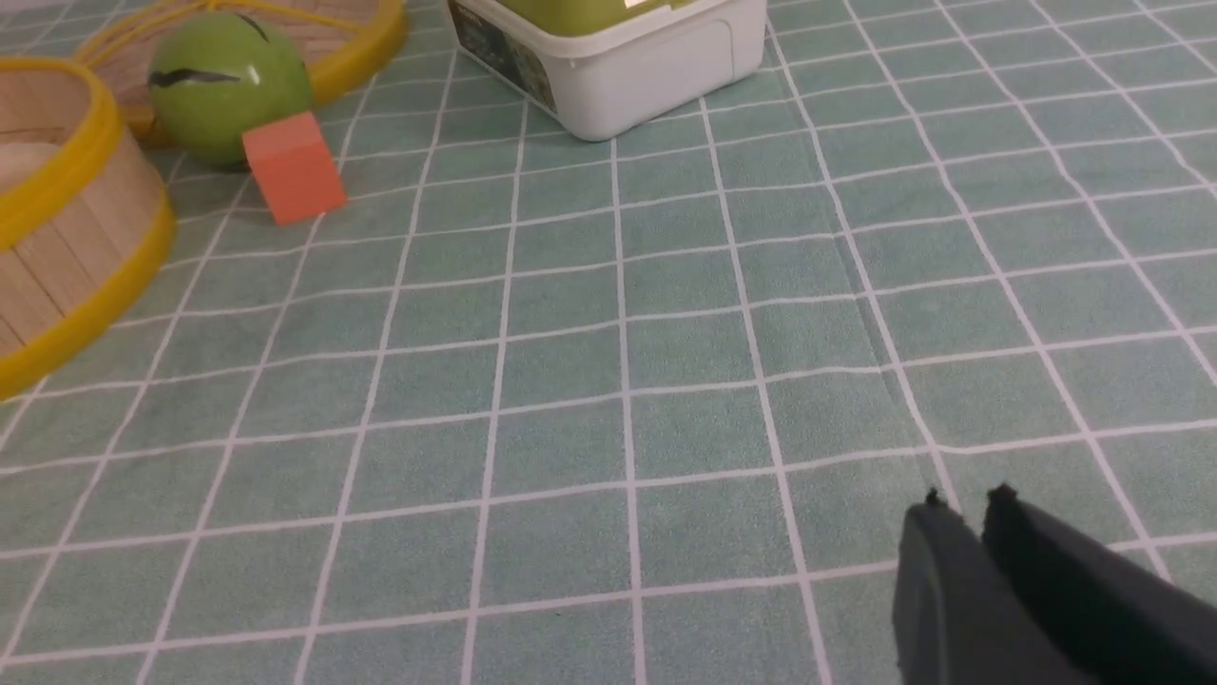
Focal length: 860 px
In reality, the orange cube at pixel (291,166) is 3.7 cm wide.
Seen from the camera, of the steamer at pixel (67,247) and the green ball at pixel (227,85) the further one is the green ball.
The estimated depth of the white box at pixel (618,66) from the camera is 41.6 cm.
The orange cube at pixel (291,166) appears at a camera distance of 40.9 cm.
